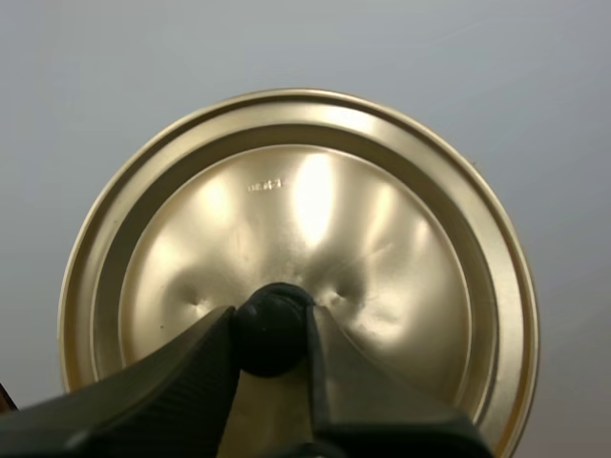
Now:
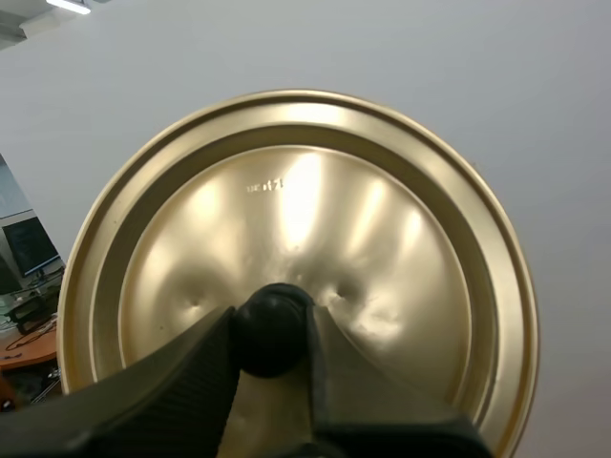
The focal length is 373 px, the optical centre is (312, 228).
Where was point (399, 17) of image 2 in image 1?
[331, 36]
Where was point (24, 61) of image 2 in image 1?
out of view
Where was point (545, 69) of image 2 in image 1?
[470, 96]
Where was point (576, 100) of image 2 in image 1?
[497, 127]
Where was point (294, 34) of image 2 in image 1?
[222, 46]
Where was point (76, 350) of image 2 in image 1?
moved
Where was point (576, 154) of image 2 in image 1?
[499, 178]
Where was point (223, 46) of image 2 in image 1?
[143, 52]
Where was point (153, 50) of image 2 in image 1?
[58, 50]
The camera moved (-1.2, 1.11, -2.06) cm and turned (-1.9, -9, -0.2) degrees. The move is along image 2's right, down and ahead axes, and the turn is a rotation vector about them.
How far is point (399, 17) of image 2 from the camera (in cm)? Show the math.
Same point in image 1: (331, 36)
Lens distortion: small
With the camera's turn undone = (331, 36) rotated by (1.9, 9, 0.2) degrees = (392, 16)
Shift in x = 392 - 399 = -7 px, too small to triangulate
Depth by eye ≈ 37.2 cm
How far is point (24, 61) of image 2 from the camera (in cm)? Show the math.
Same point in image 1: out of view, so can't triangulate
Depth by eye ≈ 42.2 cm
